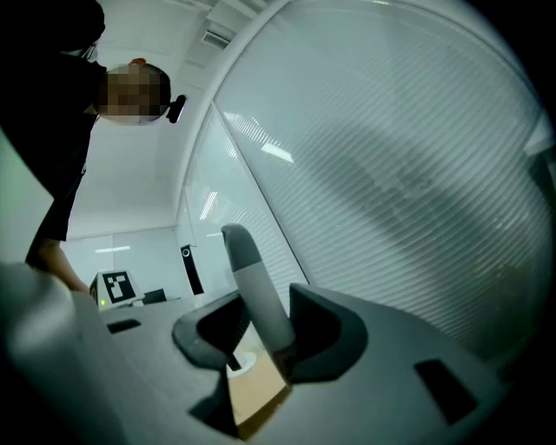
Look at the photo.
depth from camera for the spot at (392, 247)
Answer in millimetres. Reply in plain English. The z-distance from the camera to the spot at (392, 247) is 284mm.
From where this photo was taken, how far away is the spot at (347, 291)? Answer in millimetres. Reply in plain English. Seen from the camera, the spot at (347, 291) lies at a depth of 371mm.
how far away is the spot at (215, 145) from the camera in this shot
Answer in millimetres. Reply in plain English. The spot at (215, 145) lies at roughly 838mm from the camera.
I need to know which of the spot at (264, 100) and the spot at (386, 130) is farther from the camera. Reply in plain English. Between the spot at (264, 100) and the spot at (386, 130), the greater distance from the camera belongs to the spot at (264, 100).
Camera-to-spot at (354, 188) range? Answer in millimetres. Reply in plain English. The range from the camera to the spot at (354, 188) is 335mm.
Give me the depth of the spot at (254, 130). Answer in millimetres. Reply in plain English. From the viewpoint of this photo, the spot at (254, 130) is 569mm away.
